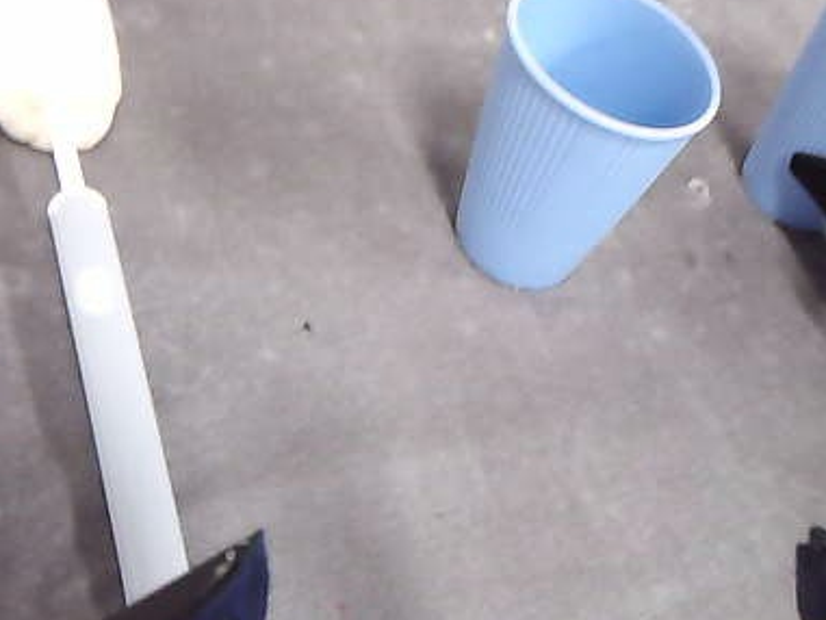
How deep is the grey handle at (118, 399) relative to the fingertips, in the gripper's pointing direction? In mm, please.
~167 millimeters
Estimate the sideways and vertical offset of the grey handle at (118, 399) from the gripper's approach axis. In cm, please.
Left: 12.8 centimeters / down: 4.4 centimeters
